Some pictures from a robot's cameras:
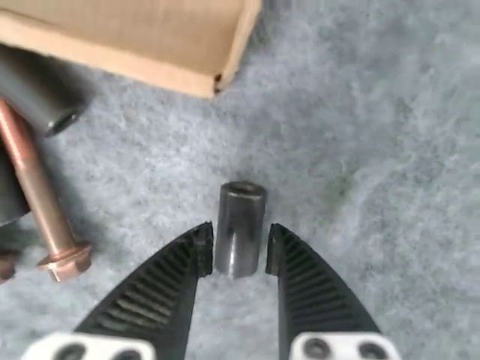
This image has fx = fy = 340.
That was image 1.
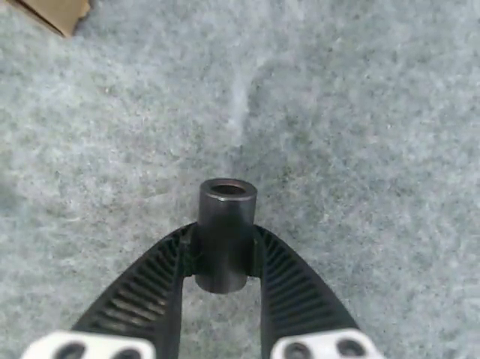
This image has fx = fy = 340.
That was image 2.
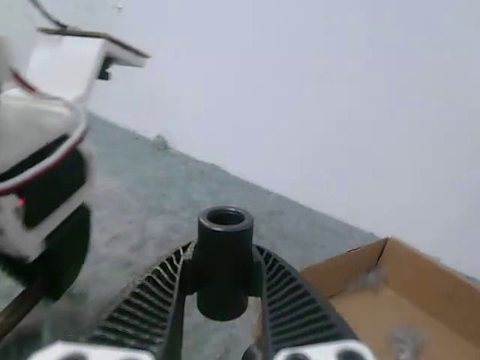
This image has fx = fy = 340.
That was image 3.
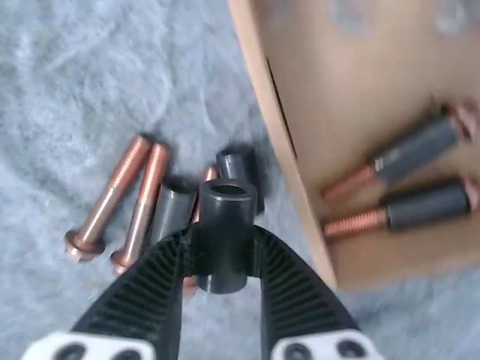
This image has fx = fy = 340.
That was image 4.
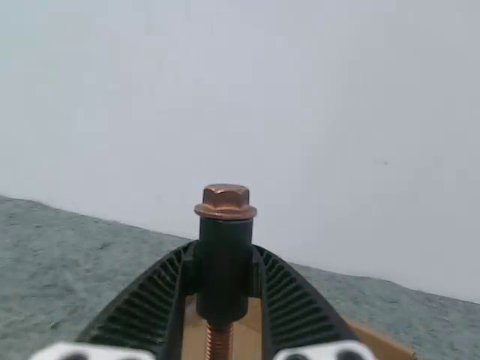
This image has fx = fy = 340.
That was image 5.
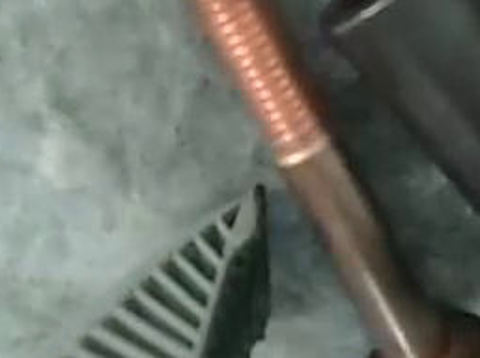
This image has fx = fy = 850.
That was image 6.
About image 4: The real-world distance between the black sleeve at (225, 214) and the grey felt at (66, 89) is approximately 0.102 metres.
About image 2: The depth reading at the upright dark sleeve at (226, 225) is 0.112 metres.
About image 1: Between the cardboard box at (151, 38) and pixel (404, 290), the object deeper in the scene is pixel (404, 290).
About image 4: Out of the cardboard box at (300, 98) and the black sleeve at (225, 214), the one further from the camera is the cardboard box.
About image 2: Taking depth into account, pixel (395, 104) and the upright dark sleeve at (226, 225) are 0.091 metres apart.
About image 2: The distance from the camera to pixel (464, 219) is 0.149 metres.
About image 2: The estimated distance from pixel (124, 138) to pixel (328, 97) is 0.086 metres.
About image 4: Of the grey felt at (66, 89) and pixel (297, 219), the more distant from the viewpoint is pixel (297, 219).
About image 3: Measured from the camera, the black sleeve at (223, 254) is 0.106 metres away.
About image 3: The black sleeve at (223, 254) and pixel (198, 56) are 0.339 metres apart.
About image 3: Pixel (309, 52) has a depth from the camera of 0.344 metres.
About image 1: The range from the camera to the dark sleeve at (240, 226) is 0.122 metres.
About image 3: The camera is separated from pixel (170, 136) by 0.449 metres.
